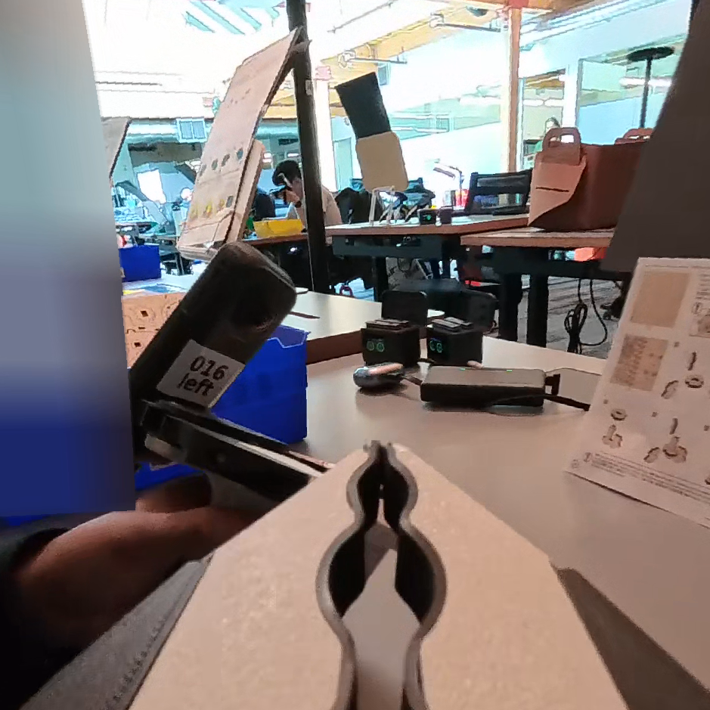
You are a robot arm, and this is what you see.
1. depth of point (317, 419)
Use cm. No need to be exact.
Roughly 66 cm
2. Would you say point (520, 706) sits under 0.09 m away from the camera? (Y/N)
Y
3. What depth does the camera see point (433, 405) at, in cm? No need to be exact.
Roughly 67 cm
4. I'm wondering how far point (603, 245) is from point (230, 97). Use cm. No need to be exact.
Roughly 117 cm
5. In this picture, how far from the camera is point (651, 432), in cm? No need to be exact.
Roughly 43 cm
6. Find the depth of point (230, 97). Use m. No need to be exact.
Roughly 1.55 m
